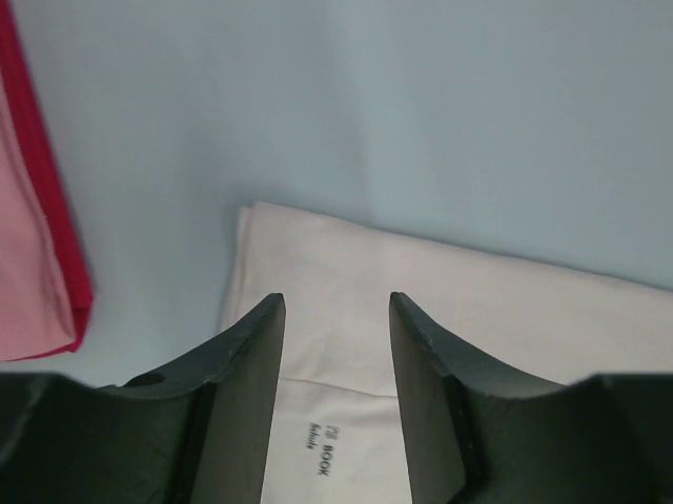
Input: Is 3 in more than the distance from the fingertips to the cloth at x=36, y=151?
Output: no
